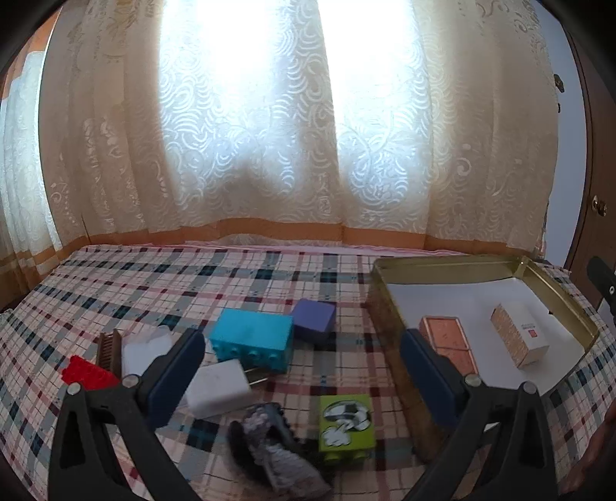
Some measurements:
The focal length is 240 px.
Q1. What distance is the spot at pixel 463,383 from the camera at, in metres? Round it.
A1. 0.06 m

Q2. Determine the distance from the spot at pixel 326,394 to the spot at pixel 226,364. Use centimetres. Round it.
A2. 8 cm

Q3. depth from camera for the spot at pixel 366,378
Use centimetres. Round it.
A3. 17 cm

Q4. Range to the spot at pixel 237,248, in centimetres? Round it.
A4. 37 cm

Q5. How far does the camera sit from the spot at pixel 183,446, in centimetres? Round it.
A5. 11 cm

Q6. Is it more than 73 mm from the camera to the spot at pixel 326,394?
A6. yes

